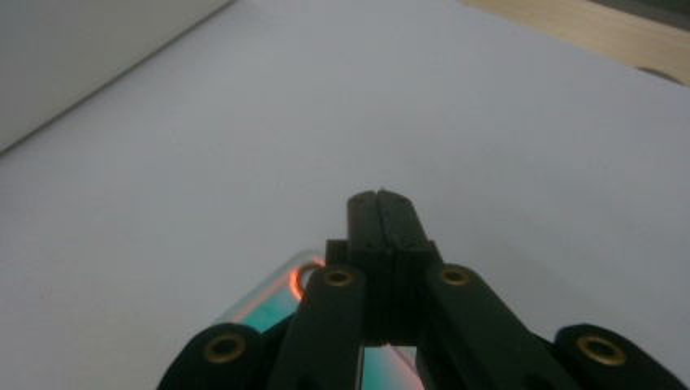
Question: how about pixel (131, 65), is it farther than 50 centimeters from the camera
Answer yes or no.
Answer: No.

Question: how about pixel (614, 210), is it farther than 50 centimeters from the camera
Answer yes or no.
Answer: No.

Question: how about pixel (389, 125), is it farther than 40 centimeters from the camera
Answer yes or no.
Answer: No.

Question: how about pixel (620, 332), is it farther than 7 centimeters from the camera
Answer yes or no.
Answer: Yes.

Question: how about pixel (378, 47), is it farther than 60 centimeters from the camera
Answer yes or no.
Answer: No.

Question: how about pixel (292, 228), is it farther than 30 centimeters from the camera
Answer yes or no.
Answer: No.

